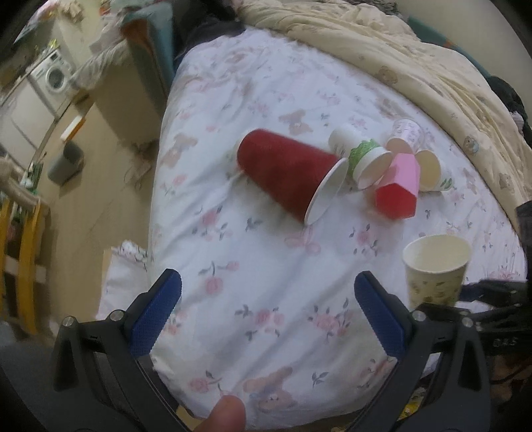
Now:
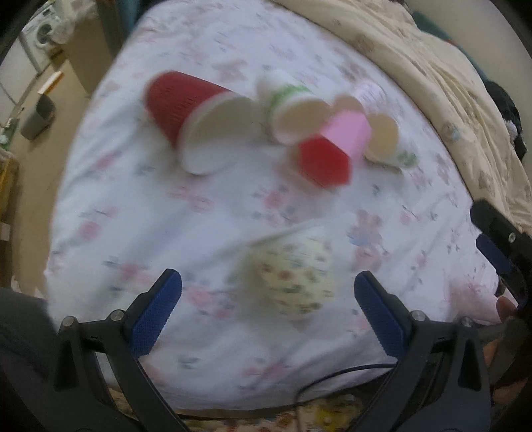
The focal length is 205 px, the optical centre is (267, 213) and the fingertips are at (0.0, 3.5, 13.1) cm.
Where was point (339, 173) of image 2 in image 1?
[408, 209]
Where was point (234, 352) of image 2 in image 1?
[354, 359]
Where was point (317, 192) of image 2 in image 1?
[390, 225]
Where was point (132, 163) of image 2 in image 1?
[238, 217]
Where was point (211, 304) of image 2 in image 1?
[334, 326]
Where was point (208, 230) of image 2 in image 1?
[323, 268]
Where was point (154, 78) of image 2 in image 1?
[246, 138]
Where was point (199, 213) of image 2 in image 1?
[312, 256]
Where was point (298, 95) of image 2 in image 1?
[374, 151]
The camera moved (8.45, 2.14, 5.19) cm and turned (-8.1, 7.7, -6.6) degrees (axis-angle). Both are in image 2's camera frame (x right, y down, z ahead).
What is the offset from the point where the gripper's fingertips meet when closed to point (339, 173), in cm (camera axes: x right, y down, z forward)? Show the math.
In image 1: (408, 209)
Lens distortion: too large to triangulate
Depth ≈ 20.0 cm
Right of the camera ≈ 7.5 cm
Down from the camera ≈ -4.1 cm
Offset = (right, down, depth) - fingertips = (7.5, -4.1, 20.0) - (0.0, 3.5, 13.1) = (7.5, -7.6, 6.9) cm
Between the fingers? no
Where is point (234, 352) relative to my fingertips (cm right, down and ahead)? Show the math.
In image 1: (354, 359)
Lens distortion: too large to triangulate
Depth ≈ 15.4 cm
Right of the camera ≈ -3.0 cm
Down from the camera ≈ 12.7 cm
Offset = (right, down, depth) - fingertips = (-3.0, 12.7, 15.4) - (0.0, 3.5, 13.1) = (-3.0, 9.2, 2.3) cm
Between the fingers? no
